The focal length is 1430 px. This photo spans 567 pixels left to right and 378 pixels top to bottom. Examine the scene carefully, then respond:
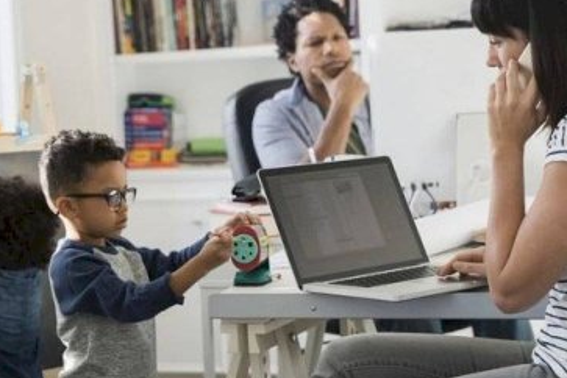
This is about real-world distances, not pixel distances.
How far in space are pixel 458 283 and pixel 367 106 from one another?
2.45 metres

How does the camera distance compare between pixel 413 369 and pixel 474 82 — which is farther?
pixel 474 82

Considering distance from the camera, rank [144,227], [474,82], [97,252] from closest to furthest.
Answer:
1. [97,252]
2. [474,82]
3. [144,227]

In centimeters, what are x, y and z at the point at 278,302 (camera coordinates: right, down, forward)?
(-1, 19, 243)

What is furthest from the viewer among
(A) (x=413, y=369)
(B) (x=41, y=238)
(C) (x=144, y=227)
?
(C) (x=144, y=227)

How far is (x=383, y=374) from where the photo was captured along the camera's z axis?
2.29 meters

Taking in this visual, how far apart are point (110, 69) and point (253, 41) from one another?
548 millimetres

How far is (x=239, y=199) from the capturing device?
3.65 metres

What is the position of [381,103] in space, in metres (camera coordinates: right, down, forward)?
(0.31, -0.27, 4.51)

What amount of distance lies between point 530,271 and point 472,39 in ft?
8.54

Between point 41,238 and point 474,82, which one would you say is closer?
point 41,238

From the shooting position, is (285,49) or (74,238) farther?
(285,49)

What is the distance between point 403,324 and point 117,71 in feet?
6.04

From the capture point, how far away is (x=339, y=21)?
14.5 ft

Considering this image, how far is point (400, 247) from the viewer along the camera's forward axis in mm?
2628

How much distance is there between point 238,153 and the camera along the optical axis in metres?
4.32

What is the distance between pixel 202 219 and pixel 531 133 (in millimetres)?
2970

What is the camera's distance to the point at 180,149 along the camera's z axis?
213 inches

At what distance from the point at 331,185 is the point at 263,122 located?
159 centimetres

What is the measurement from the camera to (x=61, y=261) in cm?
279

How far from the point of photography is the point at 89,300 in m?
2.75

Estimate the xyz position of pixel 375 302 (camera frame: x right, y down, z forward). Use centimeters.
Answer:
(15, 19, 236)

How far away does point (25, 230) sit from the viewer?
3428 millimetres
